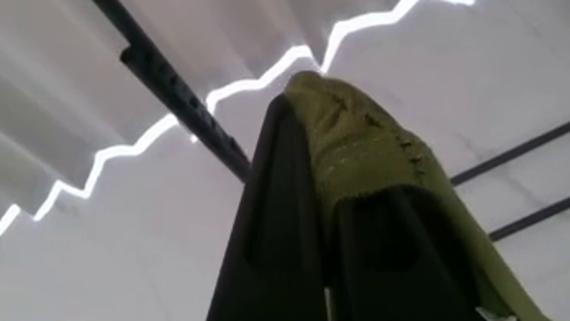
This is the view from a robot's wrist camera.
Compare the depth of the spot at (0, 217) and the spot at (474, 36); which is closer to the camera?
[1] the spot at (0, 217)
[2] the spot at (474, 36)
2
Could you check if the spot at (22, 18) is closer to the camera than 2 m?
[1] Yes
[2] No
1
How long would a straight line from the spot at (0, 217) to the spot at (41, 297) be?
[1] 0.71 m
[2] 0.35 m
[3] 0.18 m
2
I'd like to know the distance between the spot at (38, 289) and the spot at (105, 221).
[1] 0.35 m
[2] 0.25 m
[3] 0.50 m
[4] 0.18 m
2
